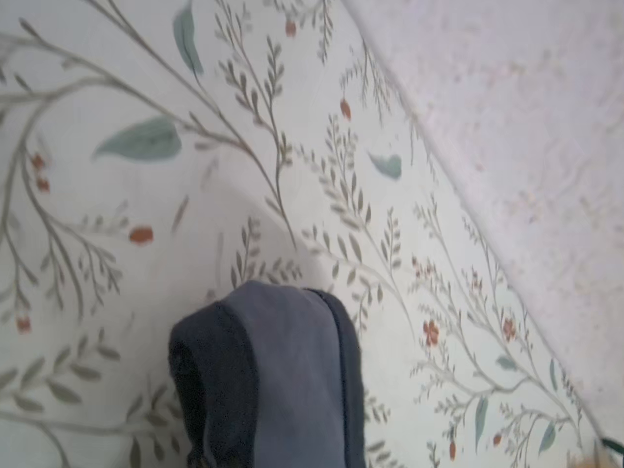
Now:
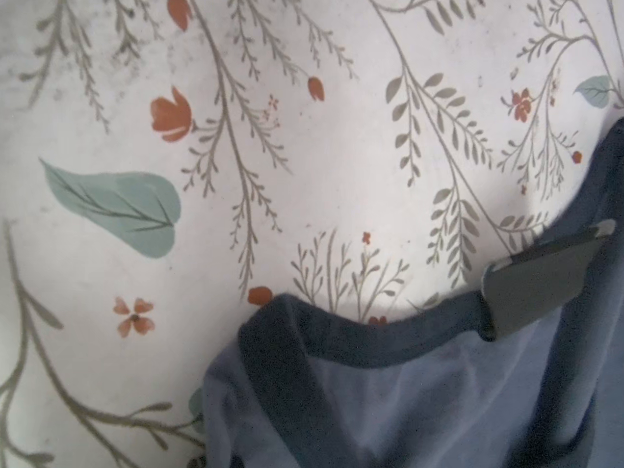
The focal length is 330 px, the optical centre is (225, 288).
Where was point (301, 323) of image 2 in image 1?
moved
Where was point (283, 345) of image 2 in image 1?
moved
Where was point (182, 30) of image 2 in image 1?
out of view
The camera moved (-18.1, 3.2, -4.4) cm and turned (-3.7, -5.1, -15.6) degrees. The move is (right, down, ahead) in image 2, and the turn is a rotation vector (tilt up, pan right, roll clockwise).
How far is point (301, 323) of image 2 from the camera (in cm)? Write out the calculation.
Match in image 1: it moved, so can't triangulate
Depth by eye ≈ 10.3 cm
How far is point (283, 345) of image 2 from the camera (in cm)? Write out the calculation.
Match in image 1: it moved, so can't triangulate
Depth by eye ≈ 9.8 cm
